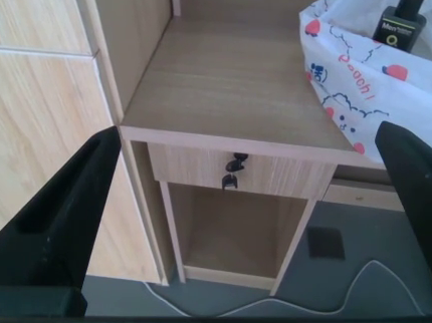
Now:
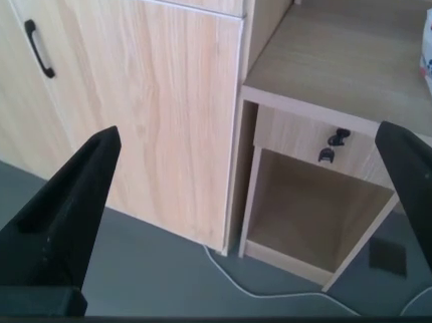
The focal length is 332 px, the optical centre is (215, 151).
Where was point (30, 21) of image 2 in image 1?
out of view
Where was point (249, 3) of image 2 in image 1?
[98, 38]
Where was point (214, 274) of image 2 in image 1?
[158, 308]
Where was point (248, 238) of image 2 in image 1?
[185, 264]
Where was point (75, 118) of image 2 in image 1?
out of view
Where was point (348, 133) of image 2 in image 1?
[245, 157]
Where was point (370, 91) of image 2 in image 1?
[260, 106]
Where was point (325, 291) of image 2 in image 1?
[273, 295]
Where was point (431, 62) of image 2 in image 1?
[313, 66]
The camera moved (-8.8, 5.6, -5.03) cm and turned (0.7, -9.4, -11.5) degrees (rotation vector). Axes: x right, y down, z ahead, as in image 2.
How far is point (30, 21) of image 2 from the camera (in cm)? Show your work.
Same point in image 1: out of view, so can't triangulate
Depth ≈ 58.0 cm
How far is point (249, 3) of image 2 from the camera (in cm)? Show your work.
Same point in image 1: (98, 38)
Lens distortion: small
With the camera's turn undone = (98, 38) rotated by (-0.7, 9.4, 11.5) degrees = (179, 32)
Shift in x = 179 - 249 = -70 px
Pixels from centre = 179 - 215 = -36 px
Depth = (focal length × move right - pixels from centre × move ahead) / shift = (332 × (-8.8) - (-36) × (-5.03)) / (-70) = (-2921.6 - 181.08) / (-70) = -3102.68 / (-70) = 44.3 cm
